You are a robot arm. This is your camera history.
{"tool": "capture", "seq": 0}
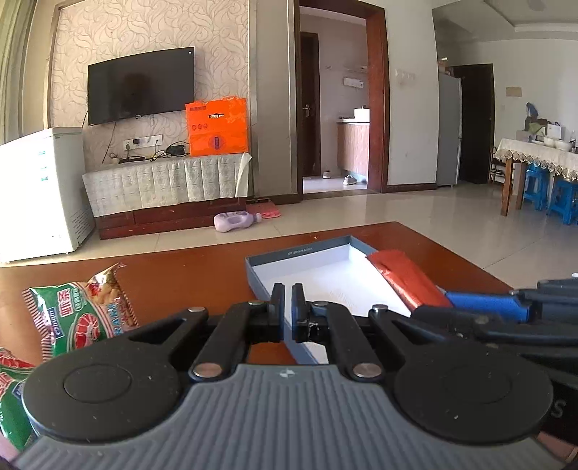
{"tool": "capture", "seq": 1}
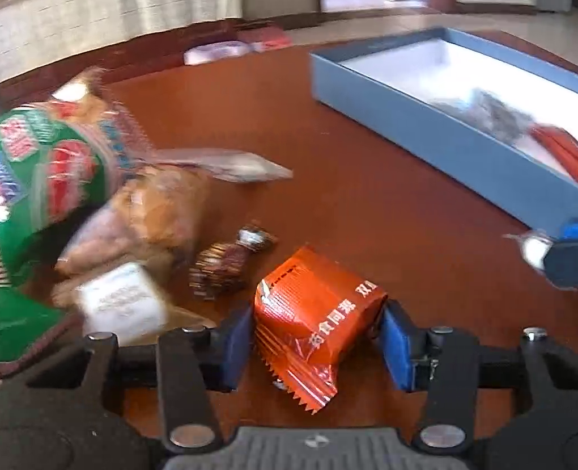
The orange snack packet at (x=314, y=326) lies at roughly 13 centimeters from the camera.
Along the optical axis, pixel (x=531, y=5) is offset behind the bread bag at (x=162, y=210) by 226 centimeters.
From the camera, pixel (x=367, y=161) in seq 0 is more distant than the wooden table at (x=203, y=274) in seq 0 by 265 centimeters.
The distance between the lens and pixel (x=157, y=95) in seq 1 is 38 centimeters.
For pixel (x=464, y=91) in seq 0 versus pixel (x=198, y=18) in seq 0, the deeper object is pixel (x=464, y=91) in seq 0.
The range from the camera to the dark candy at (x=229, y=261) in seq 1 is 19 centimeters.
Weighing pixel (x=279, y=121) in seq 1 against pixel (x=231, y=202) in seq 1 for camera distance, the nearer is pixel (x=231, y=202) in seq 1.
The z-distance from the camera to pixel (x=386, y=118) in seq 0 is 243 centimeters.
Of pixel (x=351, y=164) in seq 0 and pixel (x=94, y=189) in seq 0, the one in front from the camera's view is pixel (x=94, y=189) in seq 0.
